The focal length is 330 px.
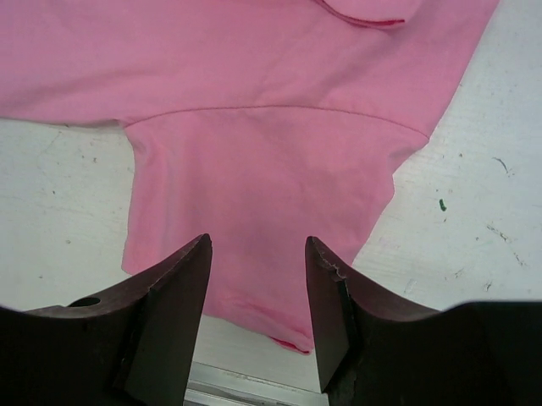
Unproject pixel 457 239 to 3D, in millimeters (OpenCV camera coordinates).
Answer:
(124, 21, 219)

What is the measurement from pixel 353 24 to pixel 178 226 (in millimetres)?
178

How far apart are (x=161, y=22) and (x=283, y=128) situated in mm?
110

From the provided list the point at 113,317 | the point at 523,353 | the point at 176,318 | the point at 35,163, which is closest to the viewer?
the point at 523,353

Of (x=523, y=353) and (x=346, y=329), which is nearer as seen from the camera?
(x=523, y=353)

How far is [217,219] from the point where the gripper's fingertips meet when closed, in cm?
8.8

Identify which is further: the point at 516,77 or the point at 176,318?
the point at 516,77

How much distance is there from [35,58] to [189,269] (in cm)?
22.7

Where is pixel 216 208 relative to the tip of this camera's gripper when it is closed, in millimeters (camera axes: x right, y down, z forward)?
(-32, -16, 81)

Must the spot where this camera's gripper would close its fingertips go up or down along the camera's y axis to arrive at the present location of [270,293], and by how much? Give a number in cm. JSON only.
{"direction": "down", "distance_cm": 4.4}

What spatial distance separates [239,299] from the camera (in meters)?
0.236

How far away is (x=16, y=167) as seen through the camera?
245mm

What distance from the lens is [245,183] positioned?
22.7cm

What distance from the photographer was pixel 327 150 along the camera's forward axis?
219 mm

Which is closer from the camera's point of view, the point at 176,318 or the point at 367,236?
the point at 176,318

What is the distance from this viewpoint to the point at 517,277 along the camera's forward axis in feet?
0.715

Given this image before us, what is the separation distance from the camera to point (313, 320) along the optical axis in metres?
0.123

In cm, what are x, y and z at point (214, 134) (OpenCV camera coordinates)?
(-3.9, -5.0, 22.6)

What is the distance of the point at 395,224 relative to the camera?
222mm

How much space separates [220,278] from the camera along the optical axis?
23.5 cm

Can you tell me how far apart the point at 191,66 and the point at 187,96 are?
0.020 metres

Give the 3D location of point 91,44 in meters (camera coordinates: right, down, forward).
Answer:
(-0.125, -0.114, 0.229)

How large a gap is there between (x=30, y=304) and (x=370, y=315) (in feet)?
0.942

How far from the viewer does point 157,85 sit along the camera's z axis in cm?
22.6

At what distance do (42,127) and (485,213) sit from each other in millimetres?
315

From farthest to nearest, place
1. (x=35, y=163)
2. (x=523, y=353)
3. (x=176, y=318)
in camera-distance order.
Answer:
(x=35, y=163)
(x=176, y=318)
(x=523, y=353)

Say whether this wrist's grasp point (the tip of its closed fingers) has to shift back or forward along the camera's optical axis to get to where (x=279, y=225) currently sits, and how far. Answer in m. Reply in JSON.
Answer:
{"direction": "forward", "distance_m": 0.078}
